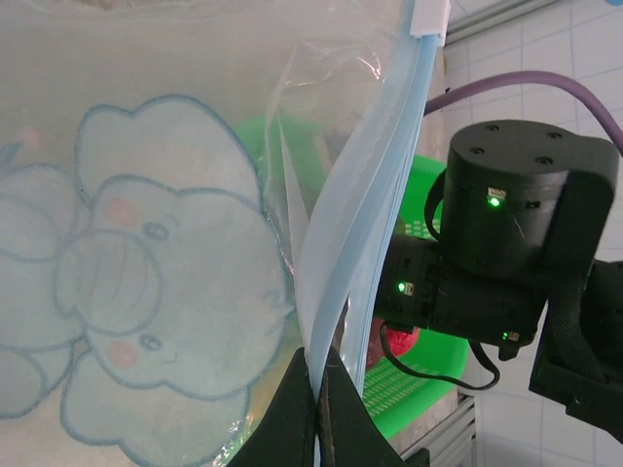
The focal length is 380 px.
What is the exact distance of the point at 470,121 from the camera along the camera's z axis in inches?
30.21

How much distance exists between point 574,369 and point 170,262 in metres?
0.243

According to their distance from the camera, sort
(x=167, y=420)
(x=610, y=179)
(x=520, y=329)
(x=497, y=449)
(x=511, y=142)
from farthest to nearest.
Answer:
(x=497, y=449) → (x=167, y=420) → (x=520, y=329) → (x=511, y=142) → (x=610, y=179)

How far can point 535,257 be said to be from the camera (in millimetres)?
177

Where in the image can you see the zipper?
[375, 195]

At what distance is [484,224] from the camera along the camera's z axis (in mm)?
174

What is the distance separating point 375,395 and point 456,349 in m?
0.145

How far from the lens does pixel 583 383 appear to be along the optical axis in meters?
0.176

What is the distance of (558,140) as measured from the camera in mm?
170

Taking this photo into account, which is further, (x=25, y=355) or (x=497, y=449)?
(x=497, y=449)

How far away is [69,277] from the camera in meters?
0.241

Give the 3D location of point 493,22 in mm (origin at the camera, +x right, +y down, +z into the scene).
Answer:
(347, -404, 717)

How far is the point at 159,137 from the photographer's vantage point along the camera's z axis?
0.927 ft

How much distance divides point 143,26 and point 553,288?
332 millimetres

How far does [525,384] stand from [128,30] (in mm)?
789

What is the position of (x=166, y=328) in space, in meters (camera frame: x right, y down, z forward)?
(-0.097, 0.063, 0.258)

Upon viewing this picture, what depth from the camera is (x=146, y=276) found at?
25.7 centimetres

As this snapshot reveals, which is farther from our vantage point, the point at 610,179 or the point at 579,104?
the point at 579,104
